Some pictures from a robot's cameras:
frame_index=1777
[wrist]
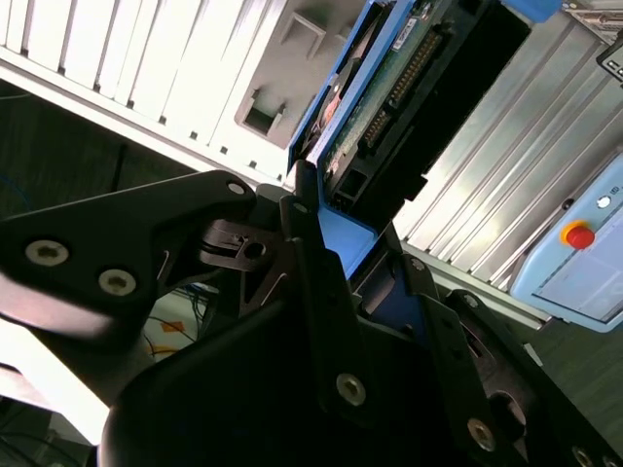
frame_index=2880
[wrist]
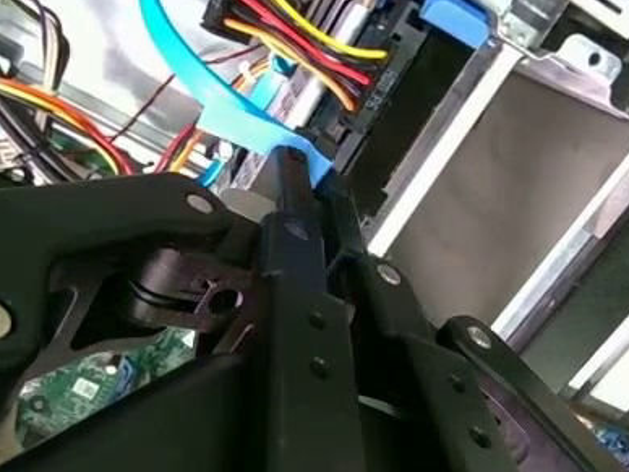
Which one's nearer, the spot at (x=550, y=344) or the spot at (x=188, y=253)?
the spot at (x=188, y=253)

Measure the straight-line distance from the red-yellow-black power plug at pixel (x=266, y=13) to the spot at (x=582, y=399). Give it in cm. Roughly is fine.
approximately 35cm

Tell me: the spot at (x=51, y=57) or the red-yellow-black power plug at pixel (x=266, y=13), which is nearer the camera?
the red-yellow-black power plug at pixel (x=266, y=13)

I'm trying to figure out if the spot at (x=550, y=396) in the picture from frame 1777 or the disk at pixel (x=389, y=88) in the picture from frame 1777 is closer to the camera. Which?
the spot at (x=550, y=396) in the picture from frame 1777

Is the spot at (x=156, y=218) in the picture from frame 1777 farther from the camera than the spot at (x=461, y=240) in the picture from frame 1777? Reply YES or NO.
NO

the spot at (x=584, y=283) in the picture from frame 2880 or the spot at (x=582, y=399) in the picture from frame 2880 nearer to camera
the spot at (x=584, y=283) in the picture from frame 2880

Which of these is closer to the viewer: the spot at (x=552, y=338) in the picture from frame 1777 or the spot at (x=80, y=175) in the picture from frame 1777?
the spot at (x=80, y=175) in the picture from frame 1777

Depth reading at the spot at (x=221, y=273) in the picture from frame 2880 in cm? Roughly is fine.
approximately 11cm

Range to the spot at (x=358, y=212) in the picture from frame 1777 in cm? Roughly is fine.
approximately 14cm

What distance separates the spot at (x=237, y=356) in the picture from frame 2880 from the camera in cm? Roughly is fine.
approximately 9cm

